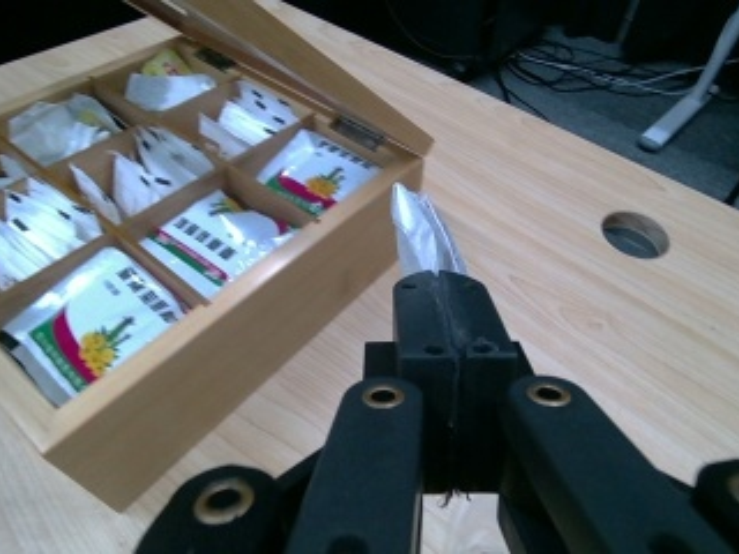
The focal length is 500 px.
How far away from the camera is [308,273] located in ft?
0.85

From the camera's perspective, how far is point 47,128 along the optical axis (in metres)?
0.32

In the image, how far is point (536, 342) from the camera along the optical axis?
11.86 inches

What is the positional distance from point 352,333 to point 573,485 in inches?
9.89

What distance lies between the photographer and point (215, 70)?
14.12 inches

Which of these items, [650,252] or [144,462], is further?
[650,252]

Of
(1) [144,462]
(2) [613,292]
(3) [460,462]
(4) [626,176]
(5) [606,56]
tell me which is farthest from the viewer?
(5) [606,56]

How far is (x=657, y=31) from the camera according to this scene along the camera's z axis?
1.78m

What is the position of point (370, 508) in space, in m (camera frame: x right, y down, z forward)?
(0.000, 0.024, 0.053)

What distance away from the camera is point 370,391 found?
0.07m

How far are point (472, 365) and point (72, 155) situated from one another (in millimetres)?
288

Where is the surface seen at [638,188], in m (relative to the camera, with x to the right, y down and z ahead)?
(0.219, -0.072, 0.397)

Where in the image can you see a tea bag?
[423, 236]

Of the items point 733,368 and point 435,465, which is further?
point 733,368

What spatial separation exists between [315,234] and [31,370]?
138mm

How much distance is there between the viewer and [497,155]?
419 mm

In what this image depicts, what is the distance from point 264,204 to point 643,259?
0.26m

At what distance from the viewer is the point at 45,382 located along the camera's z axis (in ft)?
0.72
